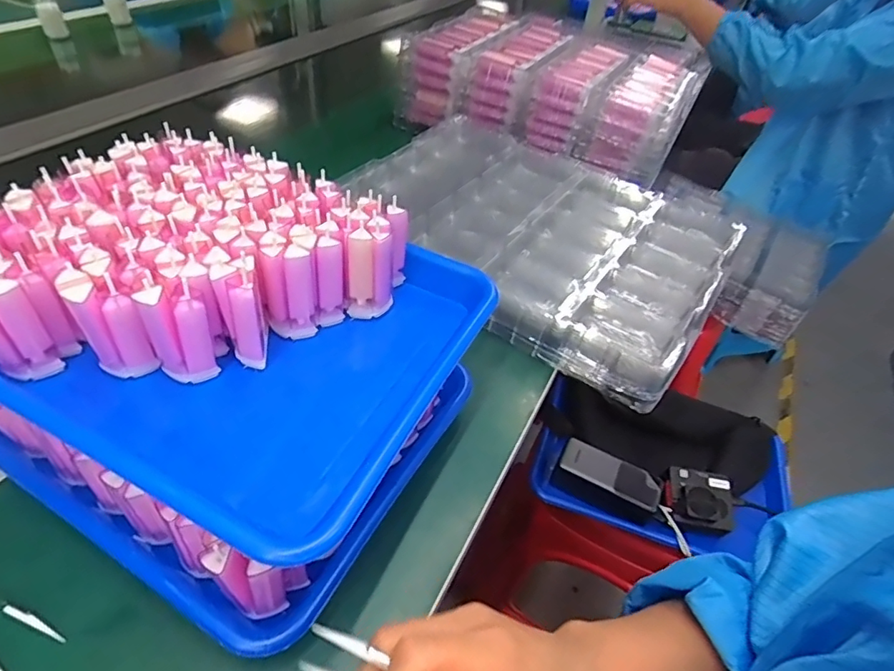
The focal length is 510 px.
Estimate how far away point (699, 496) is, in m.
0.625
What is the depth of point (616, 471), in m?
0.637
